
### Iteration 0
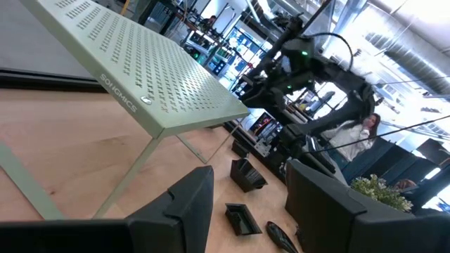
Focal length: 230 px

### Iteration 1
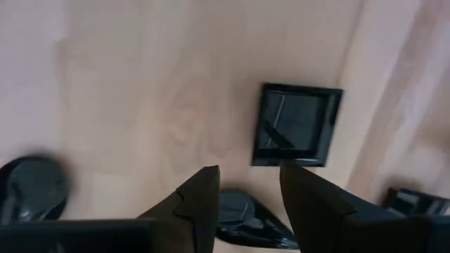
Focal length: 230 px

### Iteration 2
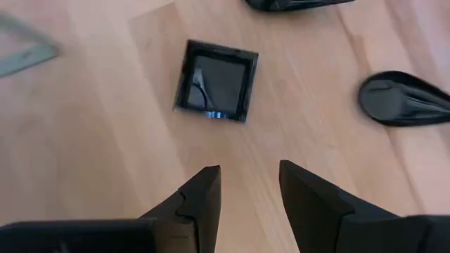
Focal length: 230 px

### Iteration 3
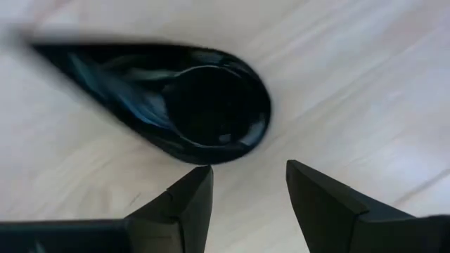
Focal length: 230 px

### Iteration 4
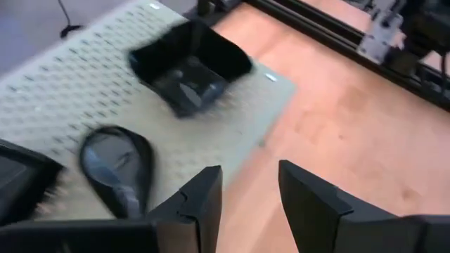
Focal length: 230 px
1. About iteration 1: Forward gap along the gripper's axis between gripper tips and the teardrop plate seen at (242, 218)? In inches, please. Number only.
2.3
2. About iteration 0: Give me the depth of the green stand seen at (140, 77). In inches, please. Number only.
8.1
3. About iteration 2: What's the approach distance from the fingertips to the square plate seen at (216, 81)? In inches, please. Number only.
4.4
